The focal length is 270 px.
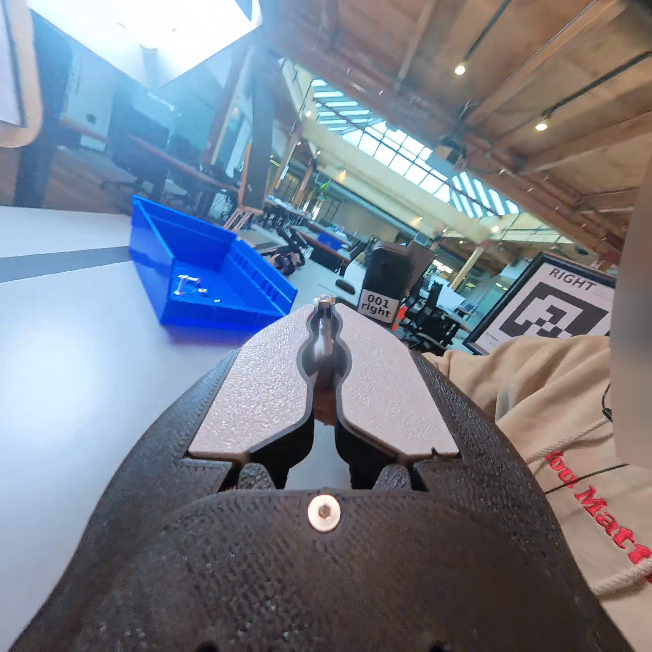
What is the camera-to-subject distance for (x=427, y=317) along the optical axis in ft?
11.741

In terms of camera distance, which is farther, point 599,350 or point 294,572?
point 599,350

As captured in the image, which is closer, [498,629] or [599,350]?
[498,629]

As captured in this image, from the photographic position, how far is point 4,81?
25.3cm

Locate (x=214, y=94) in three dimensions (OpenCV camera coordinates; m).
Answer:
(-1.952, -4.044, 4.773)

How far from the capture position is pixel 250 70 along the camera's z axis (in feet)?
15.957

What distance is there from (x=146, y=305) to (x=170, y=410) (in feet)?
1.329

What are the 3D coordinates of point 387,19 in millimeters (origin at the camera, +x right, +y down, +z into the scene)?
(751, -3760, 3352)

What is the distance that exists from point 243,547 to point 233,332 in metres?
0.444

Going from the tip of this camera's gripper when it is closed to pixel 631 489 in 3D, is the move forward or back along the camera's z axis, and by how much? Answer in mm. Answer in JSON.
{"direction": "forward", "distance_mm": 70}

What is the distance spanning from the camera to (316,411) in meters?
0.271

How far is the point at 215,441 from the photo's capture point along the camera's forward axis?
66 mm

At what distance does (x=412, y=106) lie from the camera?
425.1 centimetres

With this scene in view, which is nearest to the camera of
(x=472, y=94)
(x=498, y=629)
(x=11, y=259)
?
(x=498, y=629)

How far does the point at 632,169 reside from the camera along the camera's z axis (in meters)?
3.401

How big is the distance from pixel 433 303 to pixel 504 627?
153.39 inches

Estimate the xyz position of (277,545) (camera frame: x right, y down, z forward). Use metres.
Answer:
(-0.008, 0.037, 0.046)

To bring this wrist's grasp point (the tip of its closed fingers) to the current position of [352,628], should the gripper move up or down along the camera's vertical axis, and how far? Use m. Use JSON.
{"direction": "down", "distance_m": 0.051}

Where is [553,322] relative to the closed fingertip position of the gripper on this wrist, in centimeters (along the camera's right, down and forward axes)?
(54.6, -0.1, 51.1)

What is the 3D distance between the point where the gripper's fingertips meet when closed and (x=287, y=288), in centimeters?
37.6

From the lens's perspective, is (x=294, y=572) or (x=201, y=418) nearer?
(x=294, y=572)

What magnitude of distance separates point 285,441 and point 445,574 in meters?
0.040

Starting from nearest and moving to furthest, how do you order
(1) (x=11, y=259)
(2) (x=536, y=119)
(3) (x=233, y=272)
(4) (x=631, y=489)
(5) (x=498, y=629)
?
1. (5) (x=498, y=629)
2. (4) (x=631, y=489)
3. (1) (x=11, y=259)
4. (3) (x=233, y=272)
5. (2) (x=536, y=119)

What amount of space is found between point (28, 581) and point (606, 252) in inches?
266.23

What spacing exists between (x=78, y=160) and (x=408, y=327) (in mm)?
5207

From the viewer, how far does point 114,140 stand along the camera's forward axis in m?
4.730

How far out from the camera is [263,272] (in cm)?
56.4
